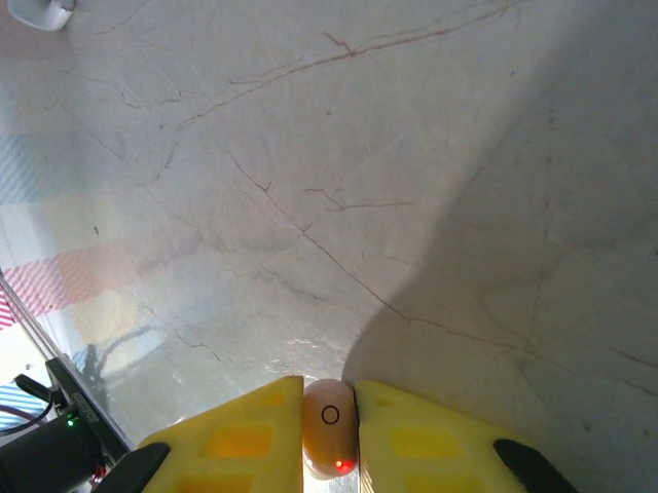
The spot at pixel (267, 235) is farther from the camera than the spot at pixel (418, 151) by 3.6 cm.
The camera is separated from the spot at pixel (209, 49) by 9.8 cm.
From the spot at pixel (377, 78) to the spot at pixel (537, 336) it is 5.0 cm.
Relative to the camera, the spot at pixel (377, 78) sits at a depth of 7.0 cm.
Judging by eye, the spot at pixel (401, 224) is 7.5 cm from the camera.
The spot at pixel (361, 395) appears at a camera distance of 8.1 cm.
Seen from the camera, the spot at pixel (537, 336) lies at a depth of 6.4 cm.
